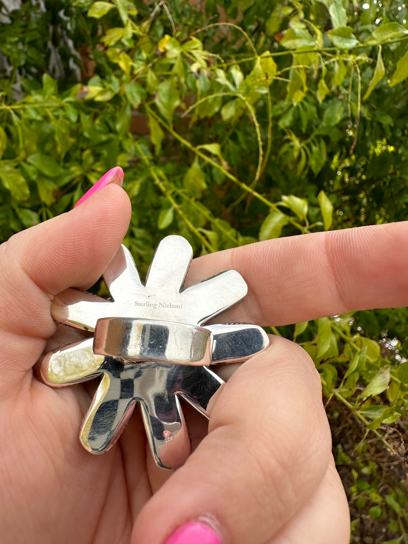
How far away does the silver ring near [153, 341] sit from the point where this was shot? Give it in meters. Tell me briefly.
Depth: 0.084 m.

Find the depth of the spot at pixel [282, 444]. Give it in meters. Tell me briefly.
Approximately 0.076 m.

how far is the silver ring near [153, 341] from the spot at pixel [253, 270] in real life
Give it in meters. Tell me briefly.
Roughly 0.036 m.

